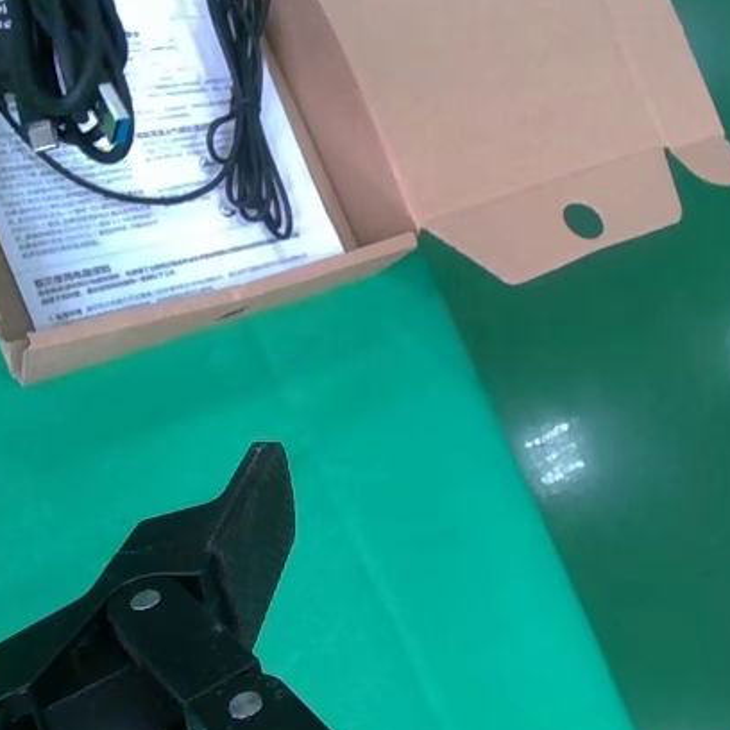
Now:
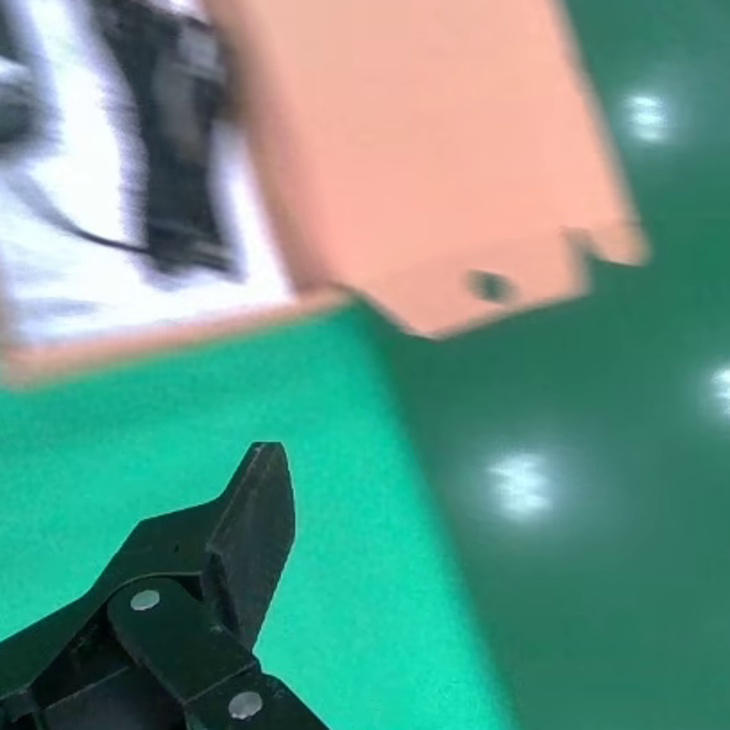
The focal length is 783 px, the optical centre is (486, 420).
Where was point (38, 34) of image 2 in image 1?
out of view
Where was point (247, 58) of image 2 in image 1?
out of view
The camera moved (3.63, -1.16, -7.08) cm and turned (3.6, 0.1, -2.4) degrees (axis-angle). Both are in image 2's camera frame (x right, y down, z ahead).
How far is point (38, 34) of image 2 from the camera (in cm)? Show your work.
Same point in image 1: out of view, so can't triangulate
Depth by eye ≈ 41.6 cm
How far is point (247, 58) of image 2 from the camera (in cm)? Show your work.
Same point in image 1: out of view, so can't triangulate
Depth by eye ≈ 44.9 cm
